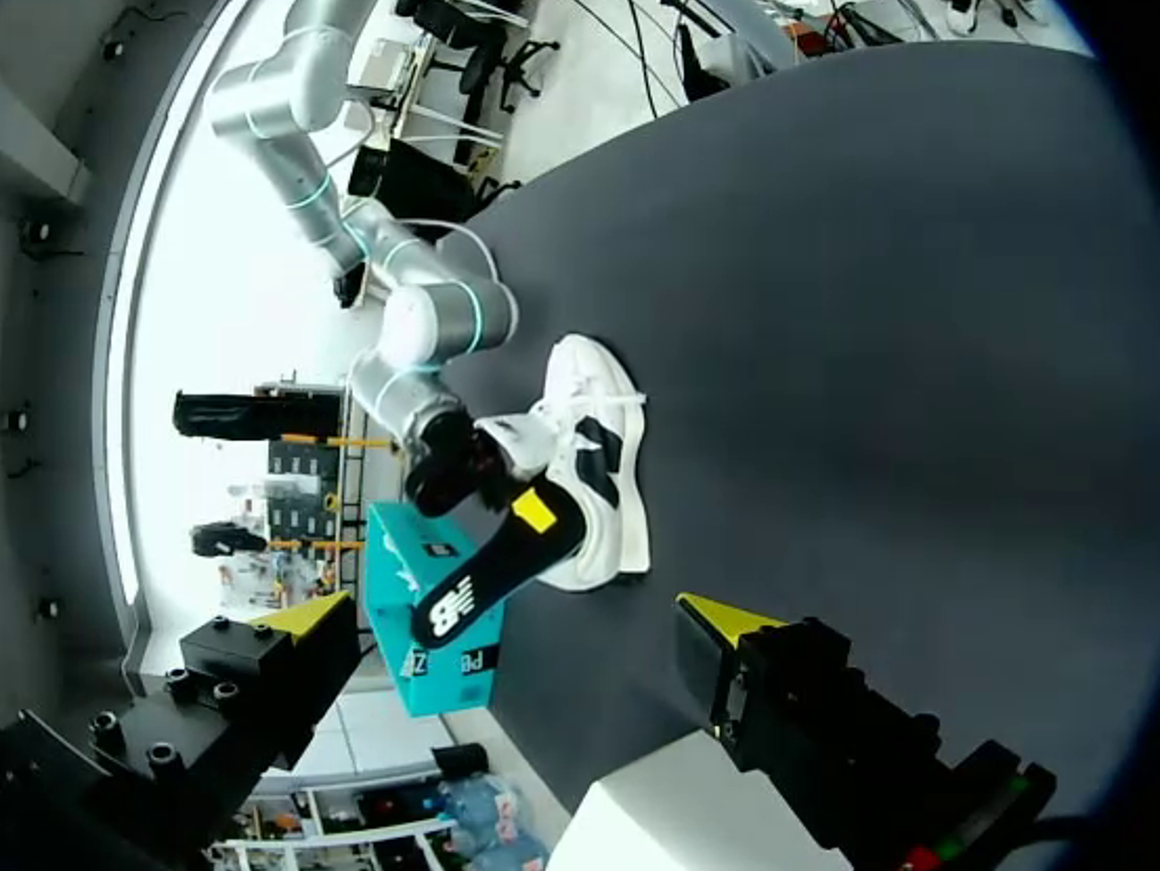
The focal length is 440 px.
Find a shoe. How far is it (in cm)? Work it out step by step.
Position in the image: (592, 412)
Endpoints: (586, 338), (593, 586)
Span in the image = √((593 - 586)² + (586 - 338)²) = 248 px
Actual span ≈ 27.7 cm
Depth = focal length · actual span / span in the image = 440 · 27.7 / 248 = 49.1 cm
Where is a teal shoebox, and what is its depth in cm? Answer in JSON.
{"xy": [416, 550], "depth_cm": 74.7}
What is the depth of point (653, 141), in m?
0.453
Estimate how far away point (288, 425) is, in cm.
242.1
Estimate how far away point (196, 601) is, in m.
2.915
